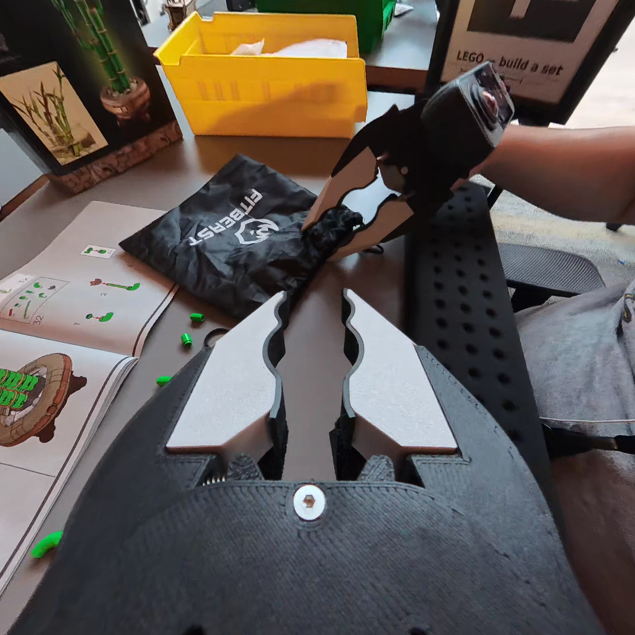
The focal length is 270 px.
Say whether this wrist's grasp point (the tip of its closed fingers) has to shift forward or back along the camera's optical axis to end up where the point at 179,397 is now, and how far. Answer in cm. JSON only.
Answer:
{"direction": "back", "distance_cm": 7.7}

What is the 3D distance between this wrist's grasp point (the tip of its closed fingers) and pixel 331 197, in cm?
14.5

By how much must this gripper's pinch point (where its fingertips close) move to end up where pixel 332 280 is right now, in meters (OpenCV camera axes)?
(0.017, -0.026, 0.137)

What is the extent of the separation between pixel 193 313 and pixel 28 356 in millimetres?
138

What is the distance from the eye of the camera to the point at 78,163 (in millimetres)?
345

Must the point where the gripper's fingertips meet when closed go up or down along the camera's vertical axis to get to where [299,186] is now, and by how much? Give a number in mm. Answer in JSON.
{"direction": "up", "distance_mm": 157}

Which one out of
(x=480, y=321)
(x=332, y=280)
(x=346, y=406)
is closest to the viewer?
(x=346, y=406)

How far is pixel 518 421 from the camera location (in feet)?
0.645

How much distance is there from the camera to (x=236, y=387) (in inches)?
3.11

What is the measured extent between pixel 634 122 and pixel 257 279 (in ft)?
10.608

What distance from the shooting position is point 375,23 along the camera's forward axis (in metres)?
0.560

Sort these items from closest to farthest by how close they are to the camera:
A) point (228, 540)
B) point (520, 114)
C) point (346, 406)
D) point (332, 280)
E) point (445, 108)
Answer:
point (228, 540) → point (346, 406) → point (445, 108) → point (332, 280) → point (520, 114)

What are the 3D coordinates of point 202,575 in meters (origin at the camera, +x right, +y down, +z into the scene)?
(-0.018, 0.041, 0.042)

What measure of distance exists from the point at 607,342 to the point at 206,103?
56.1 cm

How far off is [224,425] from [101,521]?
2.7cm

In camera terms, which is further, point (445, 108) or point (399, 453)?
point (445, 108)

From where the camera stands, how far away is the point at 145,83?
36.4 cm

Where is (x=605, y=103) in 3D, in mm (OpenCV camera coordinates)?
(2301, -1710, 2127)

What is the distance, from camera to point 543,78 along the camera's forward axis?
1.344 ft

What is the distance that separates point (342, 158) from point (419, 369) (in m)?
0.221

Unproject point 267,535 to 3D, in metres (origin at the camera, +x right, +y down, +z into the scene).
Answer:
(-0.009, 0.038, 0.046)

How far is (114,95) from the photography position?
0.343 m

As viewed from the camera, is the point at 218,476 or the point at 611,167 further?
the point at 611,167

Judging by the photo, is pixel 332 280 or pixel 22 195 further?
pixel 22 195

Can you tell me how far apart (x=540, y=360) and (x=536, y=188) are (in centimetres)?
18.7

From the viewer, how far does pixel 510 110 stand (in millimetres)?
157

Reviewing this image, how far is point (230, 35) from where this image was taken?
0.476 m
